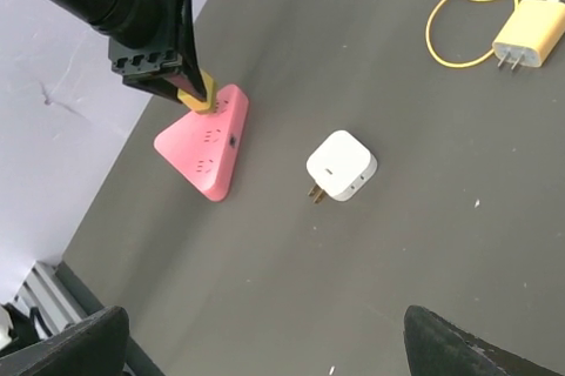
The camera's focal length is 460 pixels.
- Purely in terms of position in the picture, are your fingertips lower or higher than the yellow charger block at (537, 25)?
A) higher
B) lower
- B
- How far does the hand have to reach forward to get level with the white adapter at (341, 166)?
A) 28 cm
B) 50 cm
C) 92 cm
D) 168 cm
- A
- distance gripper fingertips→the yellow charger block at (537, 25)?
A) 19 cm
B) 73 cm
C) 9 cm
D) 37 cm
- D
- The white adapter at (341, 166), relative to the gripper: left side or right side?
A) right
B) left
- A
